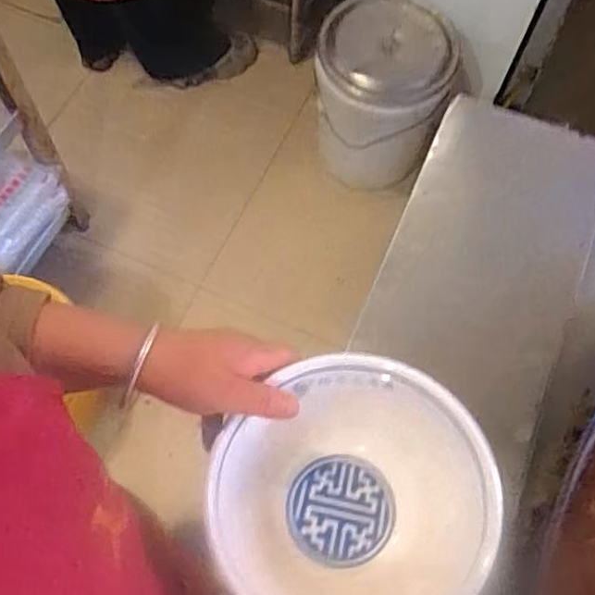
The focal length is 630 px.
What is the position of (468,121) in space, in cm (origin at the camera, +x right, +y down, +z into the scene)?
(18.2, -18.7, 68.5)

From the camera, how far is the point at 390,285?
61.0 centimetres

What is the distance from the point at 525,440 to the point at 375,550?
17.7cm

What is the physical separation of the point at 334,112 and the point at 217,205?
425 millimetres

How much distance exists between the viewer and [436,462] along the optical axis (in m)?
0.480

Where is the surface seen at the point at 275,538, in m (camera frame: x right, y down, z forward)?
(-0.017, 0.180, 0.460)

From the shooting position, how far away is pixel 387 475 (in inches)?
19.38

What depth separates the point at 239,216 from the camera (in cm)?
171.8

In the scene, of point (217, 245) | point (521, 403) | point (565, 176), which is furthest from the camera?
point (217, 245)

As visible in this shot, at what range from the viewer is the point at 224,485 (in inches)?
17.03

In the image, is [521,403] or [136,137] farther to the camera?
[136,137]

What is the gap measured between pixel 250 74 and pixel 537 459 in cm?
151.1

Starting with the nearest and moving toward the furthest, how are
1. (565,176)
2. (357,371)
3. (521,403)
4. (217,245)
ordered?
(357,371) < (521,403) < (565,176) < (217,245)

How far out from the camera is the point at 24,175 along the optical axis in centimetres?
129.8

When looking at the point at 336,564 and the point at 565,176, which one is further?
the point at 565,176

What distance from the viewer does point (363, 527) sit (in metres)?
0.481

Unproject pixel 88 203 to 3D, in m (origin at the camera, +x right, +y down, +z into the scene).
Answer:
(-0.536, -0.241, 1.617)

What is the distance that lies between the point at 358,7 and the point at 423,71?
21.5 centimetres

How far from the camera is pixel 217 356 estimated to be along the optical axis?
43.1 cm

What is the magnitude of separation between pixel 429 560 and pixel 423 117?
1.139 m

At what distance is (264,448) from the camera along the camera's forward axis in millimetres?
477

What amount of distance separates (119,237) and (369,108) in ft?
2.270

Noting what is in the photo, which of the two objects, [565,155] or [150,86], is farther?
[150,86]
